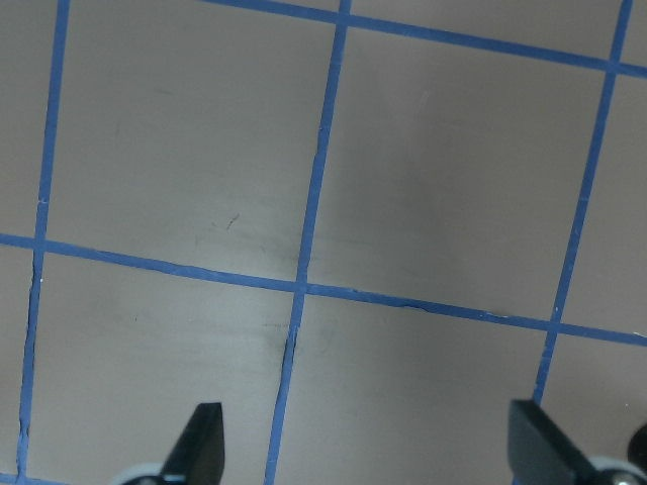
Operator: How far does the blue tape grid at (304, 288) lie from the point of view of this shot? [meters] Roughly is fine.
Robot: 0.43 meters
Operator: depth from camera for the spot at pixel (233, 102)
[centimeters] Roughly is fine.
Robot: 41 centimeters
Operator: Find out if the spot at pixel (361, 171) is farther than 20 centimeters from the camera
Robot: yes
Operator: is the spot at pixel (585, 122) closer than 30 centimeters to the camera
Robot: no
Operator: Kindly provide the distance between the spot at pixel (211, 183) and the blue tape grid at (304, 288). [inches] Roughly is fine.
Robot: 5 inches
